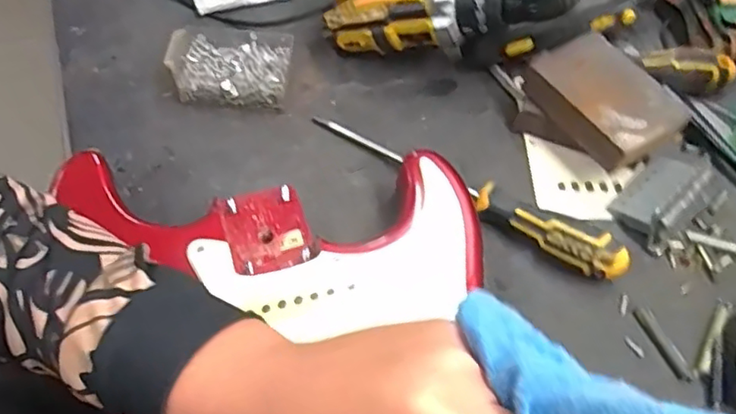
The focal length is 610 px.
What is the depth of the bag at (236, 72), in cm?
49.3
